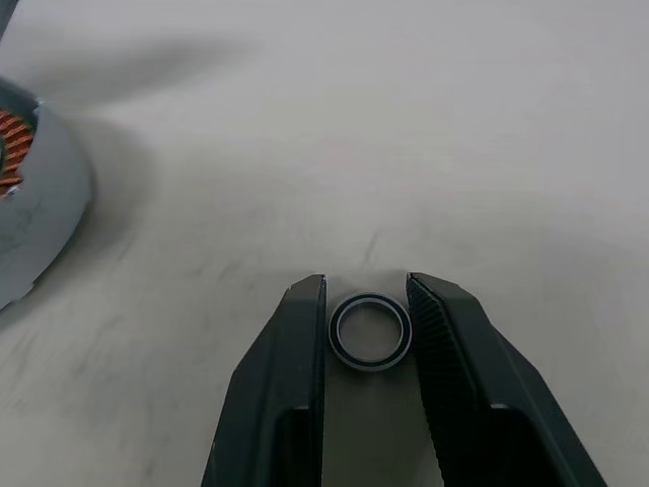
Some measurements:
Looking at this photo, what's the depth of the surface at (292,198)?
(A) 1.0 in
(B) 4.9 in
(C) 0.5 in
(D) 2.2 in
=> (B) 4.9 in
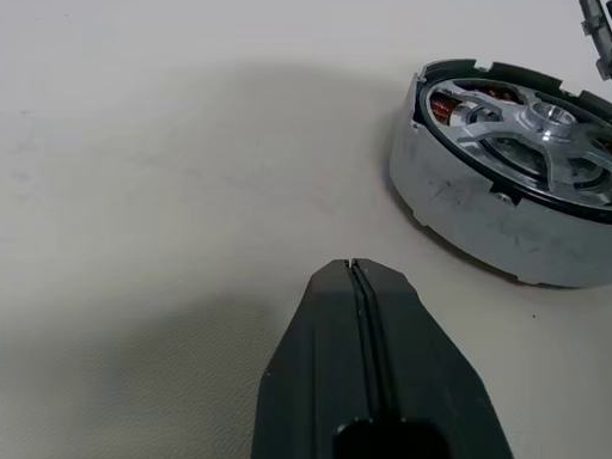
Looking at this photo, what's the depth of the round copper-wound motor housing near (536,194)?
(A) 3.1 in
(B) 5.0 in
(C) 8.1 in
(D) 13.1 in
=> (B) 5.0 in
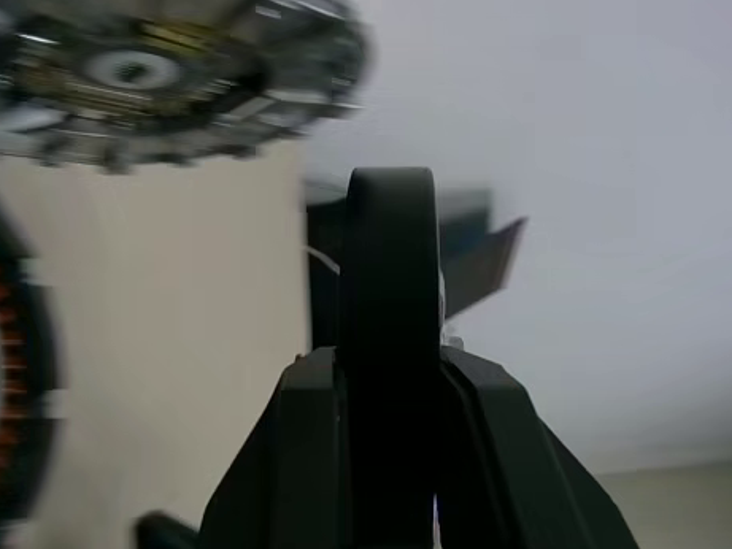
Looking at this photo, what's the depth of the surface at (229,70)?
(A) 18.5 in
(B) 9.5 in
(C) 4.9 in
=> (C) 4.9 in
